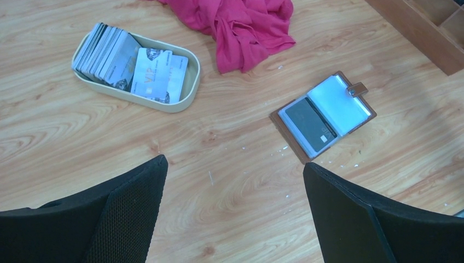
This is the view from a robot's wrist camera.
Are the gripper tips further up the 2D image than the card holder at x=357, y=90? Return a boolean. False.
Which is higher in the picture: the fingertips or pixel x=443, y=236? In the picture, the fingertips appear higher than pixel x=443, y=236.
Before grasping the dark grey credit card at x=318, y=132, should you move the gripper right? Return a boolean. True
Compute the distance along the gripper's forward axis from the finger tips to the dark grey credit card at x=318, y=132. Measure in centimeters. That'd be 17.4 centimeters.
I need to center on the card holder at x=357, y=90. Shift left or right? Right, as far as I can tell.
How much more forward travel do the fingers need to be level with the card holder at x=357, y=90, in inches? Around 9.4 inches to go.
